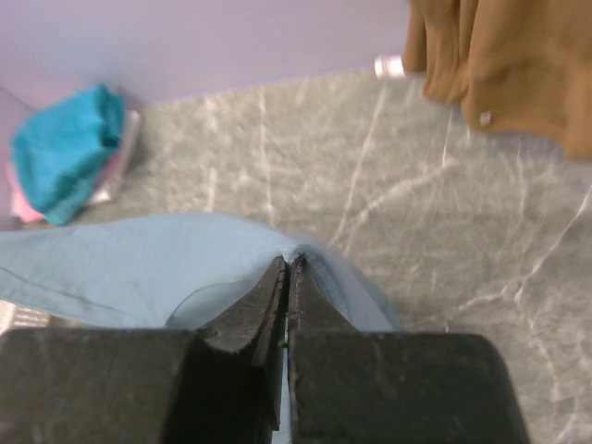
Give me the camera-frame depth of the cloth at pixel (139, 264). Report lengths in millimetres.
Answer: 310 mm
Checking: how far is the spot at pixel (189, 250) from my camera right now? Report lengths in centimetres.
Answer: 29.0 cm
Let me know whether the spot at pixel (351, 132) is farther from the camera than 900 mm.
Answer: nope
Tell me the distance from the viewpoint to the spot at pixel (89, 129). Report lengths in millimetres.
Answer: 649 mm
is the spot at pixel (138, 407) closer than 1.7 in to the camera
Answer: yep
